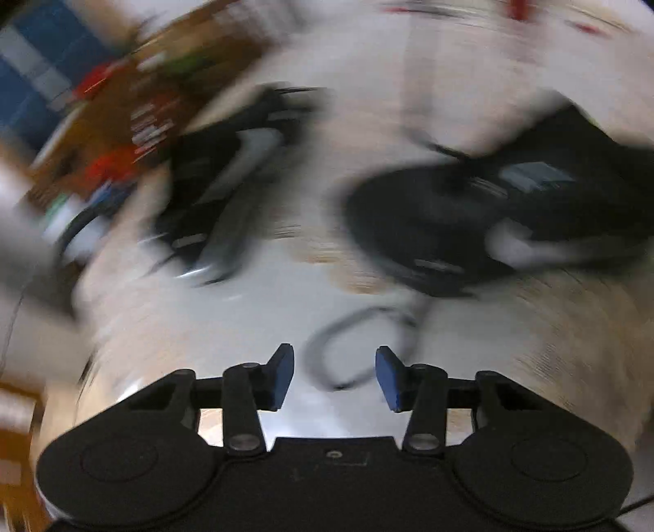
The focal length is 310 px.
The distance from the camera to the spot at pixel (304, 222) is 12.0 inches.
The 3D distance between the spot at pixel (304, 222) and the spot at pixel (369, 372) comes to 6.3 inches.
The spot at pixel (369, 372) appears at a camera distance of 8.8 inches.
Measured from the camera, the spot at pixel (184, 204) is 9.8 inches away.
